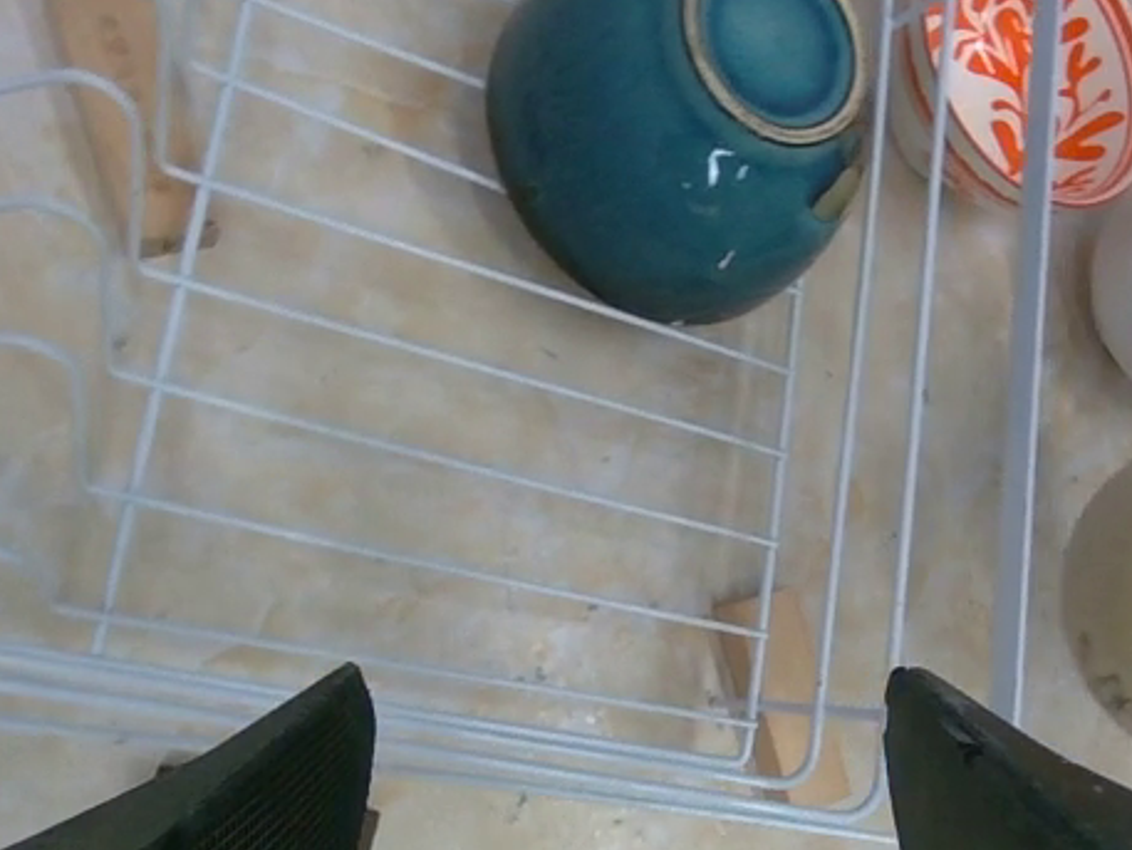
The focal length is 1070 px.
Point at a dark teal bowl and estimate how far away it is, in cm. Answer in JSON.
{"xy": [674, 73], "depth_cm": 28.0}
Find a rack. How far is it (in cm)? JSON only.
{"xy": [120, 613], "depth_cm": 29.1}
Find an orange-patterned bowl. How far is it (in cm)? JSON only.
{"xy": [1103, 97], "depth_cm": 42.2}
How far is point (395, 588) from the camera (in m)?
0.323
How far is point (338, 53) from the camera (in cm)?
33.6
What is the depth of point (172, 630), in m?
0.293
